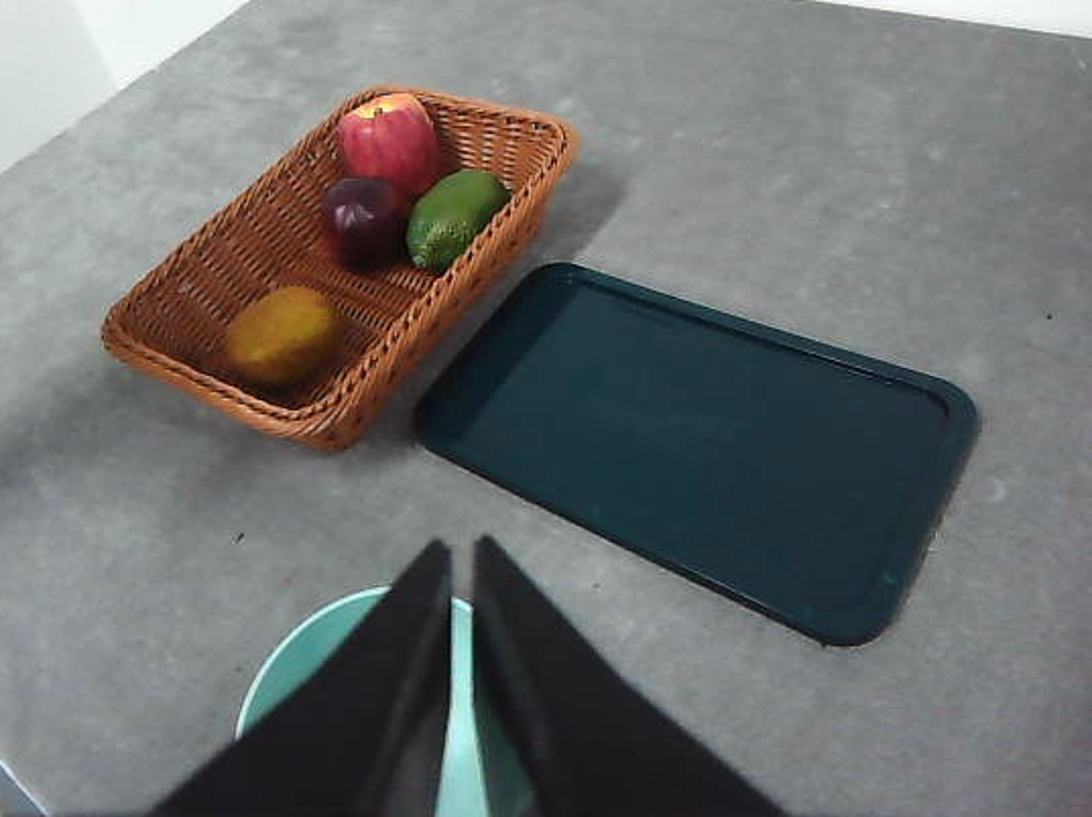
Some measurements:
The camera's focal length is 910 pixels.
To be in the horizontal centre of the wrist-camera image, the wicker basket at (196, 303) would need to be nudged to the right.
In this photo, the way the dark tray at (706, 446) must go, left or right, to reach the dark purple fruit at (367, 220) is left.
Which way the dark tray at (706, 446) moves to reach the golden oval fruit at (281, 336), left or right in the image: left.
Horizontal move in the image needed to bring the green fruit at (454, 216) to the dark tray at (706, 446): right.
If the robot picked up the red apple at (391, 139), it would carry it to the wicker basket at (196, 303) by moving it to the left in the frame.
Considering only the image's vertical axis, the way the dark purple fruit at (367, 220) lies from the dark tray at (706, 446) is up.
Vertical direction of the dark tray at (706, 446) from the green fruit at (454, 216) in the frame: down
